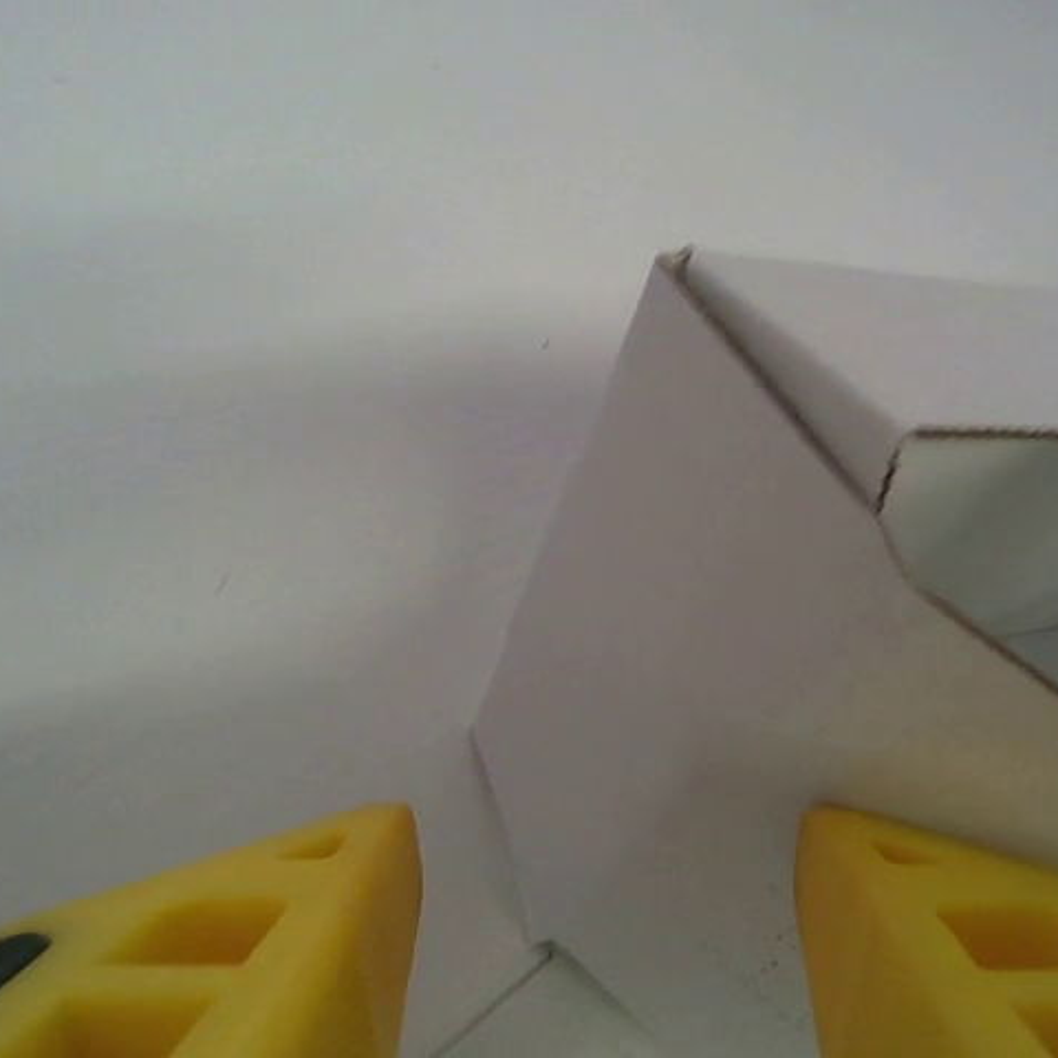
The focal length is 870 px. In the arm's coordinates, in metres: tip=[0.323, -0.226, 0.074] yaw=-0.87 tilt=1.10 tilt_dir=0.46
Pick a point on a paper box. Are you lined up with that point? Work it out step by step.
Paper box: at (750, 662)
Going straight down, the gripper lands at: (464, 931)
Gap right in the picture ~ 0.004 m
Gap up in the picture ~ 0.014 m
Picture right, in the arm's axes = (cos(yaw), sin(yaw)) = (cos(-0.87), sin(-0.87)) = (0.645, -0.764)
Picture up, in the arm's axes = (-sin(yaw), cos(yaw)) = (0.764, 0.645)
Move = gap right * picture right + gap up * picture up = 0.004 * (0.645, -0.764) + 0.014 * (0.764, 0.645) = (0.013, 0.006) m
New position = tip + move = (0.323, -0.226) + (0.013, 0.006) = (0.336, -0.220) m
Length of the move = sqrt(0.013**2 + 0.006**2) = 0.014 m
Lined up (within 0.02 m)? 0.014 < 0.02, so yes
